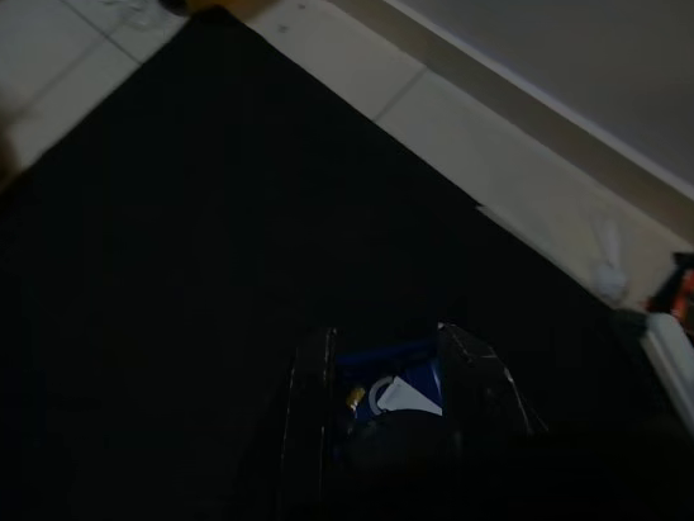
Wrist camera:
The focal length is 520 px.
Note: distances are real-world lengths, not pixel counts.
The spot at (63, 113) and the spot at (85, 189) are 6.6 inches apart.
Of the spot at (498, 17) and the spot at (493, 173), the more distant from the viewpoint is the spot at (493, 173).
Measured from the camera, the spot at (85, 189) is 35.4 inches away.
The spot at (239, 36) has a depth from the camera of 38.0 inches.
